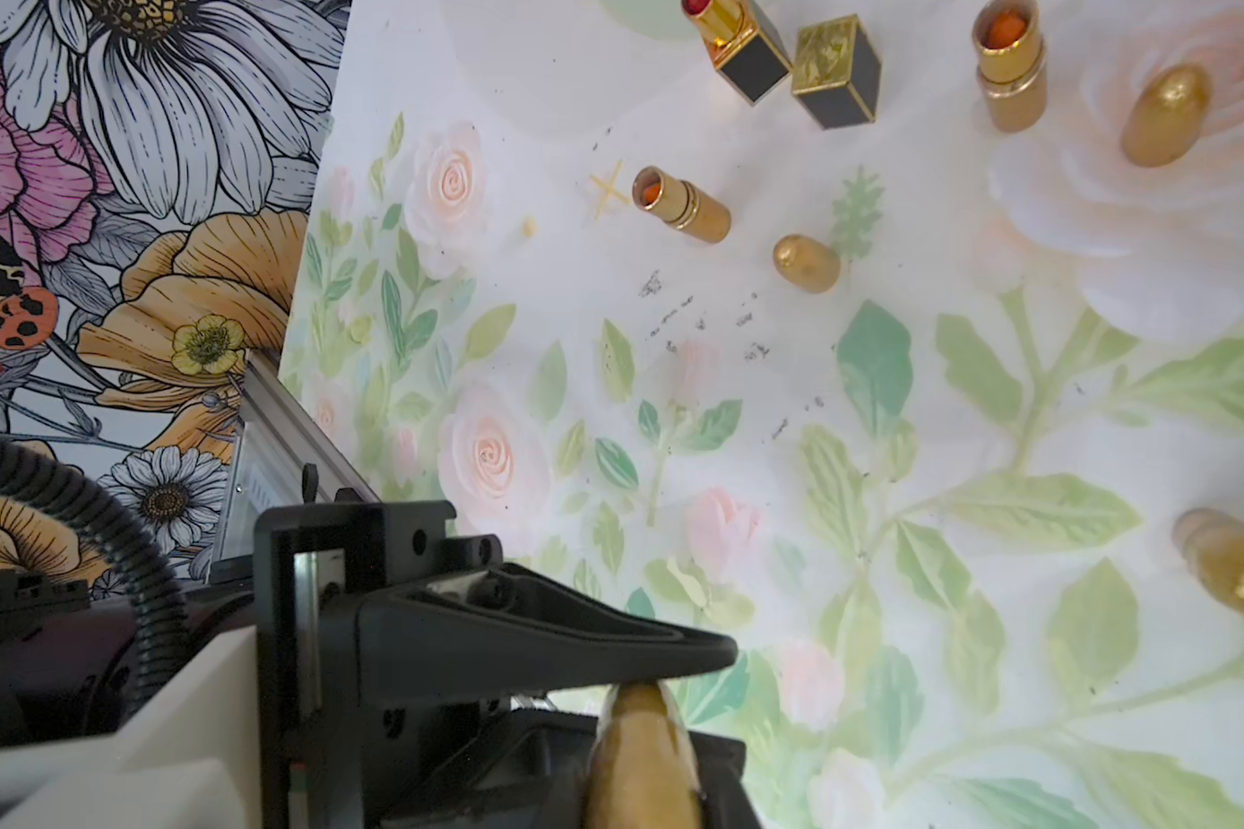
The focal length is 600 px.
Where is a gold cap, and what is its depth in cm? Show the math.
Pixel: (1162, 129)
Opposite edges: (1146, 167), (1191, 63)
Apparent span = sqrt((1191 - 1146)**2 + (167 - 63)**2) = 113 px
True span ~ 3.4 cm
Distance from the camera = focal length * true span / apparent span = 600 * 3.4 / 113 = 18.1 cm
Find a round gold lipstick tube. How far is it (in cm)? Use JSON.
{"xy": [685, 208], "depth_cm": 26.4}
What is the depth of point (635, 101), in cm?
32.4
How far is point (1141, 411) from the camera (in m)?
0.208
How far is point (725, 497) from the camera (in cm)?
30.4
